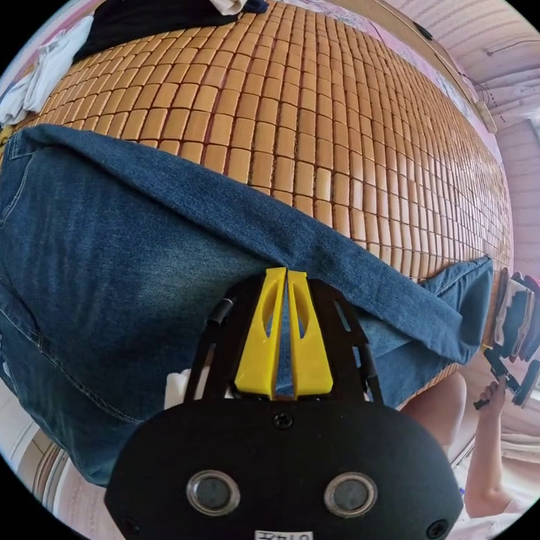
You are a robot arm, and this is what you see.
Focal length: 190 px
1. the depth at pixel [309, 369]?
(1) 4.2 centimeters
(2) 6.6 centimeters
(2) 6.6 centimeters
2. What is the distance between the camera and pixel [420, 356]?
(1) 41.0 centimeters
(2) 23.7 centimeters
(2) 23.7 centimeters
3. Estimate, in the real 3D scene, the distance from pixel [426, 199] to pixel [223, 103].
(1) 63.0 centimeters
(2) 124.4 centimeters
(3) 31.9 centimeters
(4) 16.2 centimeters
(3) 31.9 centimeters
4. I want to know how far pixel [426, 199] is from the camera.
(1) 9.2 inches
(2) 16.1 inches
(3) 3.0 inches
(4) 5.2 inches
(1) 9.2 inches
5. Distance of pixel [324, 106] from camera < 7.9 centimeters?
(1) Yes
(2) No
(2) No
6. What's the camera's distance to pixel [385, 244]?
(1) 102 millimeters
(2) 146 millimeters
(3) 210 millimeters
(3) 210 millimeters
